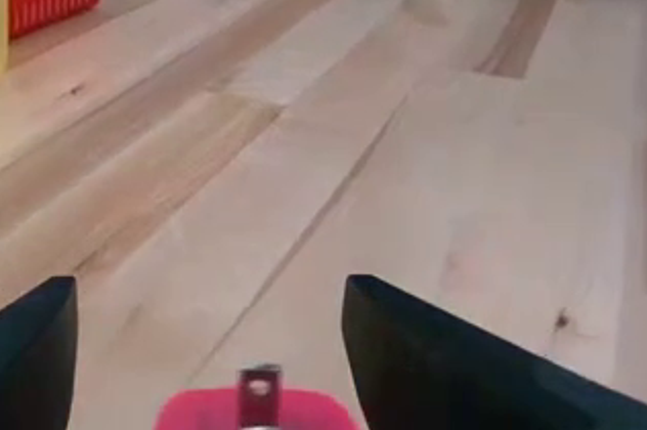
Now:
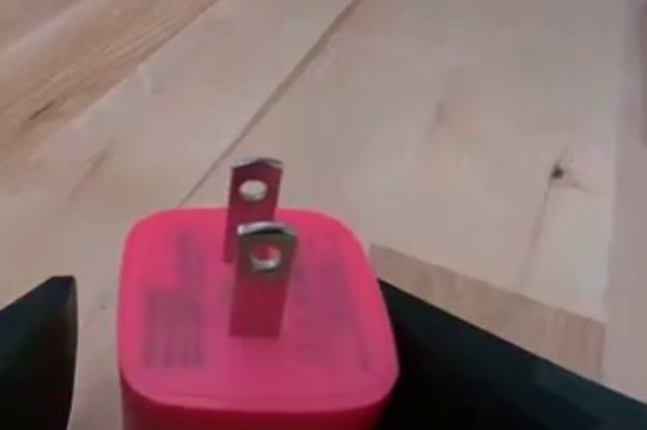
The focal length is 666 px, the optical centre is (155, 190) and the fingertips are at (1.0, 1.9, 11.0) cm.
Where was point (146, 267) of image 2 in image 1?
out of view
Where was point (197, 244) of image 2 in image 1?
[214, 423]
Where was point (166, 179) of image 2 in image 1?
[196, 331]
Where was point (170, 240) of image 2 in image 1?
[193, 420]
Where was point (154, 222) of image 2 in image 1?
[180, 401]
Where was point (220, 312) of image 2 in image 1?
out of view
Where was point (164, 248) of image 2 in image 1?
[187, 427]
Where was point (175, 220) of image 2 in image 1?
[197, 400]
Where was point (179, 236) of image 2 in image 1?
[199, 415]
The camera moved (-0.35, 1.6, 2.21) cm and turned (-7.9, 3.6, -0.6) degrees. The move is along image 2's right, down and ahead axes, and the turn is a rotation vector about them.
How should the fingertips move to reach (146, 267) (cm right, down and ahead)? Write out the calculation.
Match in image 1: out of view, so can't triangulate
Depth by eye ≈ 9.0 cm
Right of the camera = (x - centre x) × depth / focal length = (146 - 155) × 9.0 / 666 = -0.1 cm
Down from the camera = (y - centre y) × depth / focal length = (267 - 190) × 9.0 / 666 = 1.0 cm
From the fingertips = (right, down, depth) - fingertips = (-0.1, 1.0, 9.0) - (1.0, 1.9, 11.0) = (-1.1, -0.9, -2.0) cm
If I closed now, would that point be between the fingertips? maybe
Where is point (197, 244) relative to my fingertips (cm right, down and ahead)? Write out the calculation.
Match in image 1: (214, 423)
Lens distortion: small
Corrected for the turn = (214, 423) rotated by (7.9, -3.6, 0.6) degrees = (169, 324)
Shift in y = 324 - 244 = 80 px
Pixels from centre = 324 - 190 = 134 px
Depth = (focal length × move down - pixels from centre × move ahead) / shift = (666 × 1.6 - 134 × 2.21) / 80 = (1065.6 - 296.14) / 80 = 769.46 / 80 = 9.6 cm
Right of the camera = (x - centre x) × depth / focal length = (197 - 155) × 9.6 / 666 = 0.6 cm
Down from the camera = (y - centre y) × depth / focal length = (244 - 190) × 9.6 / 666 = 0.8 cm
From the fingertips = (right, down, depth) - fingertips = (0.6, 0.8, 9.6) - (1.0, 1.9, 11.0) = (-0.4, -1.1, -1.4) cm
If I closed now, would that point be between the fingertips? maybe
